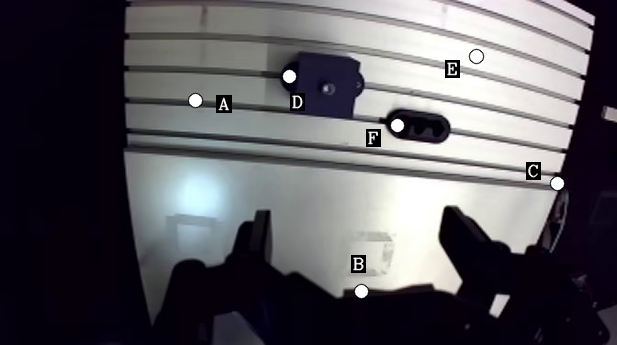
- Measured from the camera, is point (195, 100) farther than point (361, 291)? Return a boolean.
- false
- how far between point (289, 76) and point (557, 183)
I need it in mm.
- 563 millimetres
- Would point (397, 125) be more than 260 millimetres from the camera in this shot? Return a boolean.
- true
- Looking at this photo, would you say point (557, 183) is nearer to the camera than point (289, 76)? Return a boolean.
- false
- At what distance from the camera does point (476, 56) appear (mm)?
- Roughly 470 millimetres from the viewpoint.
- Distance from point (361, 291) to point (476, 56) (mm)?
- 464 millimetres
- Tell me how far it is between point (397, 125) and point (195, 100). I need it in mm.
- Straight line: 302 millimetres.
